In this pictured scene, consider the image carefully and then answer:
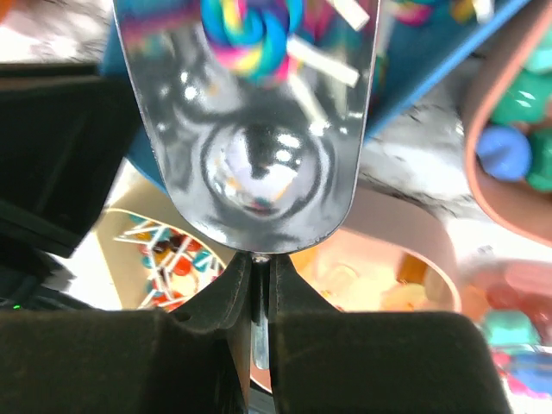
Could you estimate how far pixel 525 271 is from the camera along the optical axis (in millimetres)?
171

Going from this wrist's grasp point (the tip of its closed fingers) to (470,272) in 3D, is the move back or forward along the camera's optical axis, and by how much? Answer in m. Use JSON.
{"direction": "forward", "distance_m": 0.039}

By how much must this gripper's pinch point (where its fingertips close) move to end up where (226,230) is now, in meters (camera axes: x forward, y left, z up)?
(-0.042, 0.010, 0.013)

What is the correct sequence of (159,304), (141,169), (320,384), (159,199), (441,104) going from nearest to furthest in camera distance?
(320,384) < (441,104) < (141,169) < (159,199) < (159,304)

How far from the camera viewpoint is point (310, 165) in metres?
0.094

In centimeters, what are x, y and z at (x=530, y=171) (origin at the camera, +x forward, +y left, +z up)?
(12.6, -9.5, 1.4)

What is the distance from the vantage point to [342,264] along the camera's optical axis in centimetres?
21.1

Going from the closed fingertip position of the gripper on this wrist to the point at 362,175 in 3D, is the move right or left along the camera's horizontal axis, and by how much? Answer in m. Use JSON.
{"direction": "right", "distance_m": 0.050}

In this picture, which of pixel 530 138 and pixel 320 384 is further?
pixel 530 138

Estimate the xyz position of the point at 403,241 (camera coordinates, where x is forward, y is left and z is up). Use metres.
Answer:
(0.142, -0.053, -0.014)

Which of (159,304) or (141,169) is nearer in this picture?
(141,169)

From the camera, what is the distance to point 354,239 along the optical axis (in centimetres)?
19.6

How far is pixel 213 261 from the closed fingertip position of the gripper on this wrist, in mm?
110

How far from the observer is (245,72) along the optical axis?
0.082m

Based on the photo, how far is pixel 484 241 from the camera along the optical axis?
0.175 m

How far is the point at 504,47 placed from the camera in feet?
0.352

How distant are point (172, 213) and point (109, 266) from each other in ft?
0.268

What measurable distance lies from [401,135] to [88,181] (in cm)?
13.9

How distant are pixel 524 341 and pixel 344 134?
0.142 metres

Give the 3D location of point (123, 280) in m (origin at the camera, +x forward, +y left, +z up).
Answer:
(0.254, 0.116, -0.054)

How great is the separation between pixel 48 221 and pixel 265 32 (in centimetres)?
10.3

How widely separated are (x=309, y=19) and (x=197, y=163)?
0.047 m

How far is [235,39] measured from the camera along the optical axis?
79mm

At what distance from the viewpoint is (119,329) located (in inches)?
1.31

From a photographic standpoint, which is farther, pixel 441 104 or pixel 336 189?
pixel 441 104

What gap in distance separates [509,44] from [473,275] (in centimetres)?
12.6

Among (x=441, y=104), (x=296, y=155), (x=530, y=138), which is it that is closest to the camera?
(x=296, y=155)
